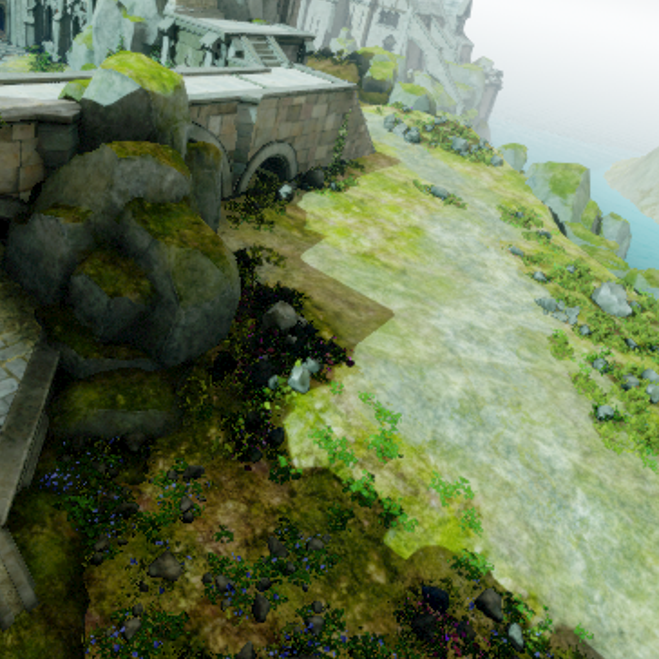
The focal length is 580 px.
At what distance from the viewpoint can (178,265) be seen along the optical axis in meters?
15.4

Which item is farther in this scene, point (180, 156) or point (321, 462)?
point (180, 156)

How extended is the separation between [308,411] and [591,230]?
2840 centimetres

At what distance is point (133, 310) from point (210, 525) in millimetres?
5832

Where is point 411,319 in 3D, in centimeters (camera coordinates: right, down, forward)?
(289, -49, 2120)

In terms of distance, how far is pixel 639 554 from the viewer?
16.2 meters

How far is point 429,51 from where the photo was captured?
6657cm

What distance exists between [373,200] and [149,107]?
15.6m

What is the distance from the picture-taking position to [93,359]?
15353mm

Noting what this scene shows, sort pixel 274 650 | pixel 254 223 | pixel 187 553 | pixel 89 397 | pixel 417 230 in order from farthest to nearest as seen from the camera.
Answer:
1. pixel 417 230
2. pixel 254 223
3. pixel 89 397
4. pixel 187 553
5. pixel 274 650

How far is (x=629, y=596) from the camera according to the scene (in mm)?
15552

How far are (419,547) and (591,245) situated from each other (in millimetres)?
25521

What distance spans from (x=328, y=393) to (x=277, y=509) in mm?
3605

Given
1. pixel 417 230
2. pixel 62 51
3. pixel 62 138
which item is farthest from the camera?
pixel 62 51

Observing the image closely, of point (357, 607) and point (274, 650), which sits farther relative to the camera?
point (357, 607)

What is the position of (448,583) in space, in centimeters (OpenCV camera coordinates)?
(262, 562, 1443)

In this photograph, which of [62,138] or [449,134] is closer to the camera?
[62,138]

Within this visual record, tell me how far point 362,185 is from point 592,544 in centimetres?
2104

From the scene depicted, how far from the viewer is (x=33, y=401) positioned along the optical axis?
1394 centimetres

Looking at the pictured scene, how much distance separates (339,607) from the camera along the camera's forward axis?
1333 centimetres

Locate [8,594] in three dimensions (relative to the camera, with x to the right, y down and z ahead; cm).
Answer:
(-601, 485, 1114)

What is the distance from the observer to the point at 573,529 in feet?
53.5

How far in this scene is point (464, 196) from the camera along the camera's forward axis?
34.1 meters
